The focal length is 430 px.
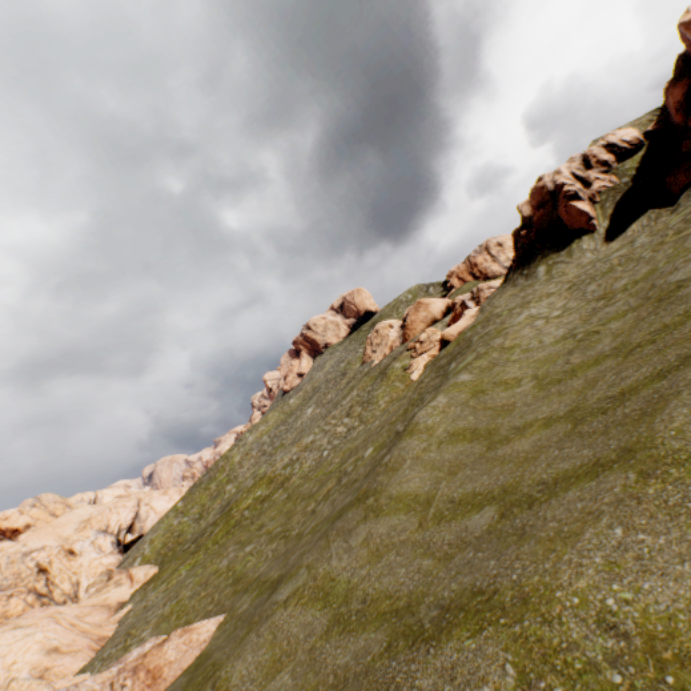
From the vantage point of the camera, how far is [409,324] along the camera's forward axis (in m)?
67.9

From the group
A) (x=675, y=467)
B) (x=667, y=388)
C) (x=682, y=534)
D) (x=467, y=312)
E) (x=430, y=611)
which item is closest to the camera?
(x=682, y=534)

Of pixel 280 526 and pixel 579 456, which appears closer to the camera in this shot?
pixel 579 456

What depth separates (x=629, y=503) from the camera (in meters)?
5.34

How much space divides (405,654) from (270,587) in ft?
36.2

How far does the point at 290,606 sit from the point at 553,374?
1064 cm

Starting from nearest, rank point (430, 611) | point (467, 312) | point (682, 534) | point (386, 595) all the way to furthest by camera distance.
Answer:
point (682, 534), point (430, 611), point (386, 595), point (467, 312)

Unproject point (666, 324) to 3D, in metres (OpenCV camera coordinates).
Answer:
(8.36, -0.56, 11.21)

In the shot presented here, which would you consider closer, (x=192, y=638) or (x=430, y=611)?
(x=430, y=611)

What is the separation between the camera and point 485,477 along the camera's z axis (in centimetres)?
1063

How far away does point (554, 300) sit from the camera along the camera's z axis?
22337 mm

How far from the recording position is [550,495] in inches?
290

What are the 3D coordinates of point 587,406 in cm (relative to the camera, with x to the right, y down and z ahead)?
(572, 145, 1018)

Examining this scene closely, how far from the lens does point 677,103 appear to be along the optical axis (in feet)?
79.4

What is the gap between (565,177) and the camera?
95.0 ft

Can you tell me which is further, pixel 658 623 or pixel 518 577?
pixel 518 577

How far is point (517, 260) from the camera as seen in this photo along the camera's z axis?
32.4 metres

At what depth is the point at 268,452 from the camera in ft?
247

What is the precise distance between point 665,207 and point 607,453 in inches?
881

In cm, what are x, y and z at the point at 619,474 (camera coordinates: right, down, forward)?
(389, 183, 613)

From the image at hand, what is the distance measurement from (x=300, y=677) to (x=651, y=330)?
38.5 feet

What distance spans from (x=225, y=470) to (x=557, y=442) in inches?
3020

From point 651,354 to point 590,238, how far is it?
19.3 m
